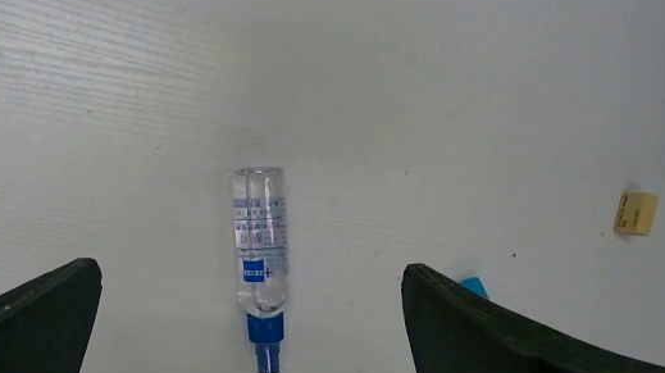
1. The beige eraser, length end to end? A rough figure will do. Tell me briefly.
Lengthwise, the beige eraser comes in at around 3 cm.
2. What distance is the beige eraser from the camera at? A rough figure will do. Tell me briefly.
The depth at the beige eraser is 38 cm.
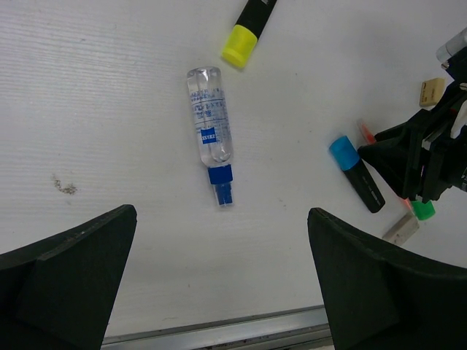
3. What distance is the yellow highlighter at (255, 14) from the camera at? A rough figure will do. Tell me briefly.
The depth at the yellow highlighter at (255, 14) is 28 cm.
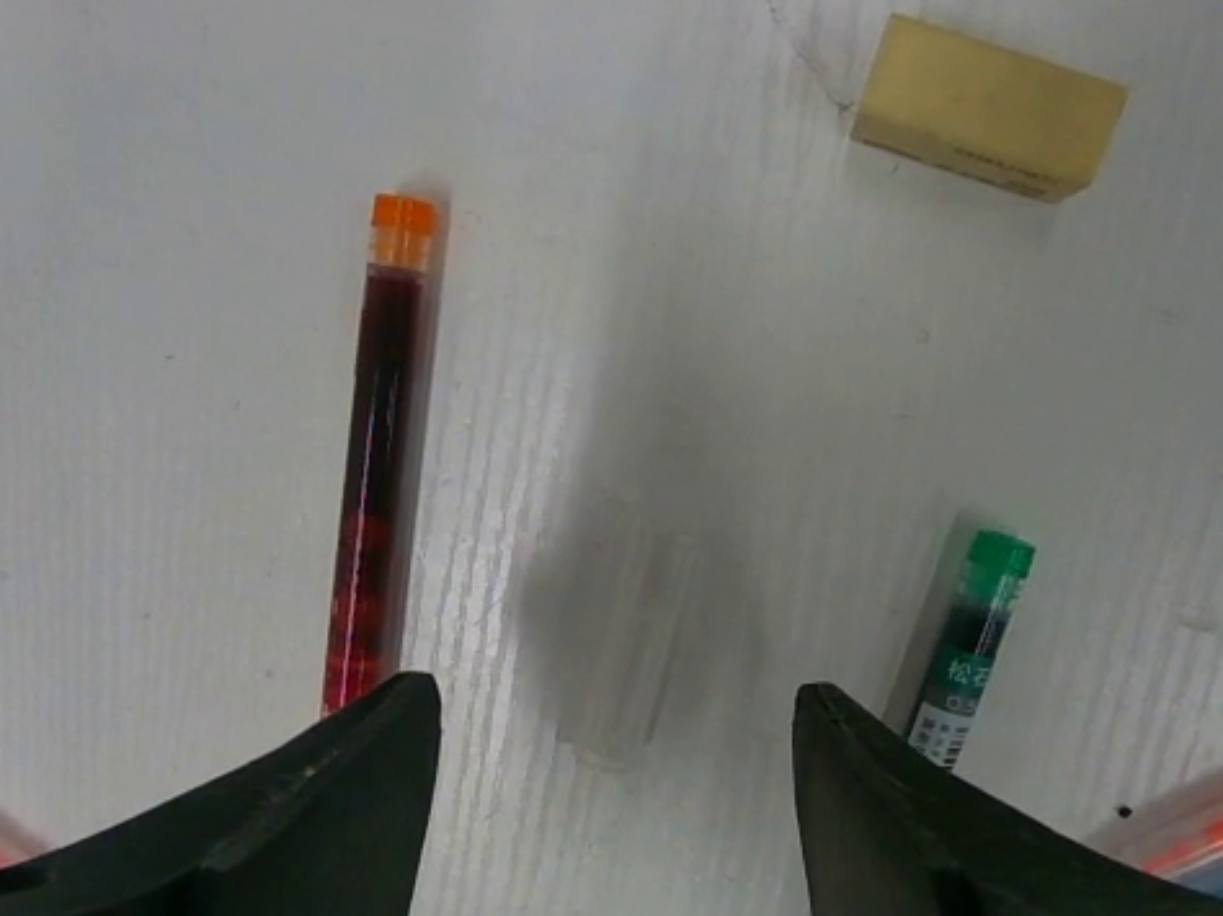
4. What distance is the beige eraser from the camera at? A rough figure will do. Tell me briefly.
The depth at the beige eraser is 13 cm.
